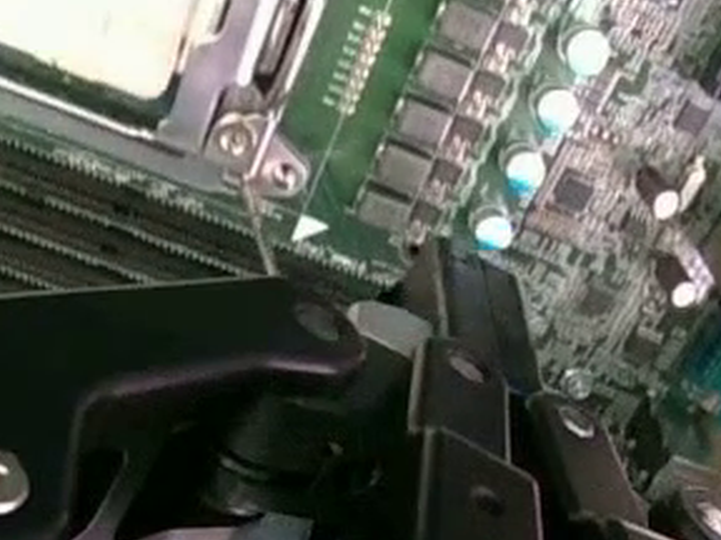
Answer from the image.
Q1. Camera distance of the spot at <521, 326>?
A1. Approx. 5.8in

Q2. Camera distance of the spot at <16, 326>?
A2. Approx. 3.6in

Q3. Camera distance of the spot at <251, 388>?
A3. Approx. 4.1in

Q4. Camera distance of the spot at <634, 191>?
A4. Approx. 8.5in

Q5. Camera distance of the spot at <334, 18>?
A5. Approx. 7.9in

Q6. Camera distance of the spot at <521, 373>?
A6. Approx. 5.2in

